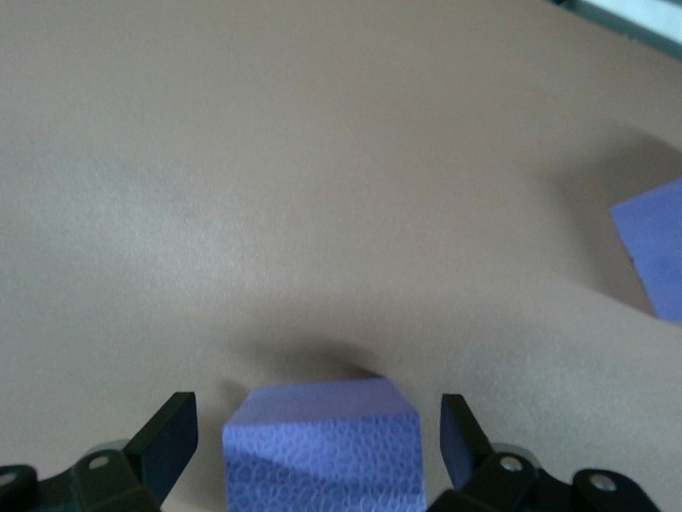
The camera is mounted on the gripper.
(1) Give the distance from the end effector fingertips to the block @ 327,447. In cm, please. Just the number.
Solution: 4.0
